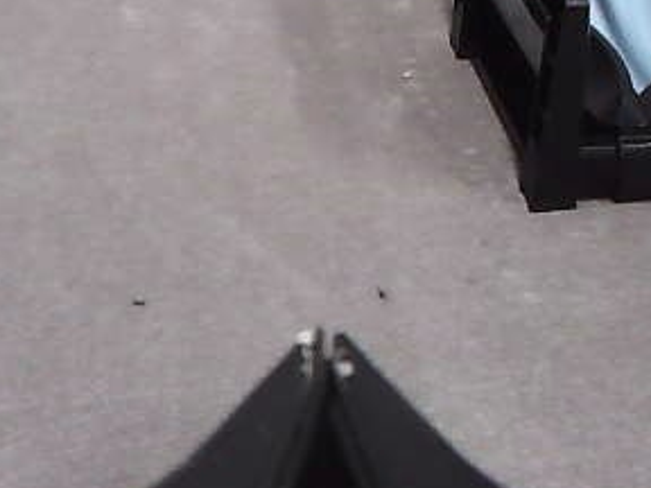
Which of these two is further from the camera: the point at [304, 432], the point at [383, 136]?
The point at [383, 136].
What depth would a depth sensor at the camera report for the point at [362, 120], in centimeters?
38.5 cm.
What's the depth to the point at [509, 23], in centimeters?
37.4 cm.
How far apart are the point at [301, 111] and the point at [383, 136] in real space, point to point, in centimeters?
3.5 cm.
From this vantage point, how far off is the point at [261, 238], in centimeters?
33.1 cm.
Checking: how far is the point at [301, 111] from my camera right now, in centimeters?
39.0 cm.
Where along the depth axis is the point at [163, 134], counting from the camera, in centimeters?
37.5 cm.
